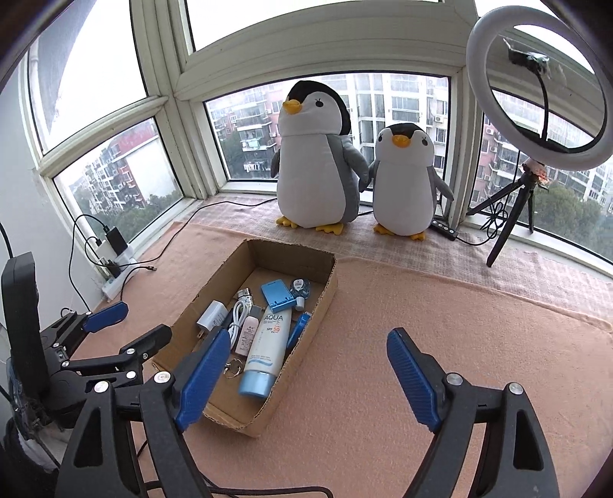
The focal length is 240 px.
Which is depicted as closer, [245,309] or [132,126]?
[245,309]

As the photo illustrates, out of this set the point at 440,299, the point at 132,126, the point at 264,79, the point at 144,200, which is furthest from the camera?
the point at 144,200

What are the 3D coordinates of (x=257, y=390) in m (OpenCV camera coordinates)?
(-0.056, 0.139, 0.234)

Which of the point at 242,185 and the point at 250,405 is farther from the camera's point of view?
the point at 242,185

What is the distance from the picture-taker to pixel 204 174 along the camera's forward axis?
656 mm

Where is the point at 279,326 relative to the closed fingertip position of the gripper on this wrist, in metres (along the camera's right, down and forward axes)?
(-0.038, 0.043, 0.172)

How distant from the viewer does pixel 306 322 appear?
0.284 m

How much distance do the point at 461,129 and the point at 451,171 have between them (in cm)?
9.0

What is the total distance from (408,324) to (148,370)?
1.364ft

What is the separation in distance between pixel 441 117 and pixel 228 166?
0.626m

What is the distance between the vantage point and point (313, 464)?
7.64 inches

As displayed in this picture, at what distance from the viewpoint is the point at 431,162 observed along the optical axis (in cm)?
33.7

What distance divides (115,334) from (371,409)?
0.493 m

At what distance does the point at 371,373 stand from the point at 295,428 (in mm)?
116

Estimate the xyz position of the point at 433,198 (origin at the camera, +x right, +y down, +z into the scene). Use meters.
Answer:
(0.228, -0.122, 0.373)

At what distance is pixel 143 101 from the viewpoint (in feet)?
1.359

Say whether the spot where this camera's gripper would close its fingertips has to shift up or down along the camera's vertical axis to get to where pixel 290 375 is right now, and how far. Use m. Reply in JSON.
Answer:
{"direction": "down", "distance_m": 0.096}

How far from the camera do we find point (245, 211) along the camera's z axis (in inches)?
23.61

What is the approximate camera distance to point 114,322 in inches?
7.25

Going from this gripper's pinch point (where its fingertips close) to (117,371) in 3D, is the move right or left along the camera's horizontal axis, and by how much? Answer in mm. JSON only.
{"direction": "left", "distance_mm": 132}

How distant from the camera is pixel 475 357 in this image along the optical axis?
0.806ft

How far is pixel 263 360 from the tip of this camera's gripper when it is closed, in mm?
161

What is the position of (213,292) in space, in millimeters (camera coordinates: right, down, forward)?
(-146, 41, 345)

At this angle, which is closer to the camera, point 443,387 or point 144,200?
point 443,387

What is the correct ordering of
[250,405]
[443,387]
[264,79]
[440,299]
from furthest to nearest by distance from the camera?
[264,79]
[440,299]
[250,405]
[443,387]

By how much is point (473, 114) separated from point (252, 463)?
0.605 m

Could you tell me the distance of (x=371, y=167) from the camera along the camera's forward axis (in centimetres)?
41.1
